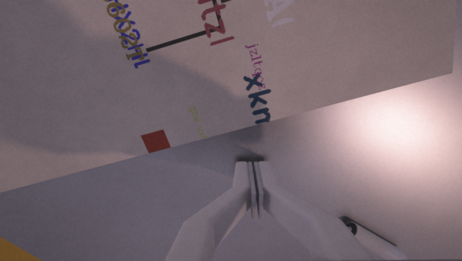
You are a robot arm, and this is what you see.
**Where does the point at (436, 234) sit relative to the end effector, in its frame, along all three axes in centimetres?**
right by 12.2, down by 5.0, forward by 0.5

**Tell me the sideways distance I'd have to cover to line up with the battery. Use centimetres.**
right by 7.7

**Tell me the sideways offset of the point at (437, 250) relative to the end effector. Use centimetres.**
right by 12.8

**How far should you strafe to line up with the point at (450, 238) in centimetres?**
right by 13.3

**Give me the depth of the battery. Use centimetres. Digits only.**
15.0

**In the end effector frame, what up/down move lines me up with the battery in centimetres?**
down by 4.7

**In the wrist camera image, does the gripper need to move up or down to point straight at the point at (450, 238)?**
down

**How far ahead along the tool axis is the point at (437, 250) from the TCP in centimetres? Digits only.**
0.5

